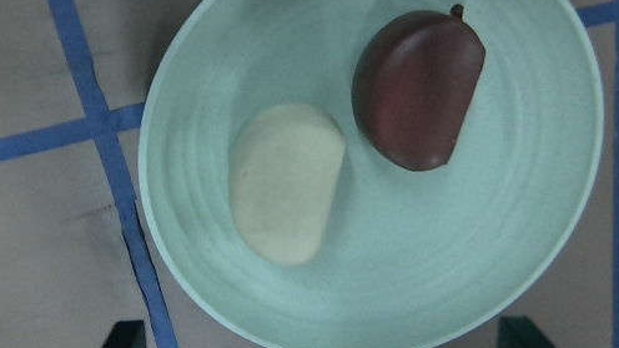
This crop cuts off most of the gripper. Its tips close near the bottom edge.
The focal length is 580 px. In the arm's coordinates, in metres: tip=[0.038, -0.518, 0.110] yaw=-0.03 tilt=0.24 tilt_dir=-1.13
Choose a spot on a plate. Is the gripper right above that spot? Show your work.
Plate: pixel (428, 251)
Going straight down, the gripper lands at: (285, 217)
Gap right in the image ≈ 0.076 m
Gap up in the image ≈ -0.043 m
Image right, in the arm's axes = (cos(yaw), sin(yaw)) = (cos(-0.03), sin(-0.03)) = (1.000, -0.030)
Image up, in the arm's axes = (-sin(yaw), cos(yaw)) = (0.030, 1.000)
Move = gap right * image right + gap up * image up = 0.076 * (1.000, -0.030) + (-0.043) * (0.030, 1.000) = (0.075, -0.045) m
Goal = tip + move = (0.038, -0.518) + (0.075, -0.045) = (0.113, -0.563) m
Length of the move = sqrt(0.075^2 + (-0.045)^2) = 0.087 m
Lined up (within 0.02 m)? 0.087 >= 0.02, so no
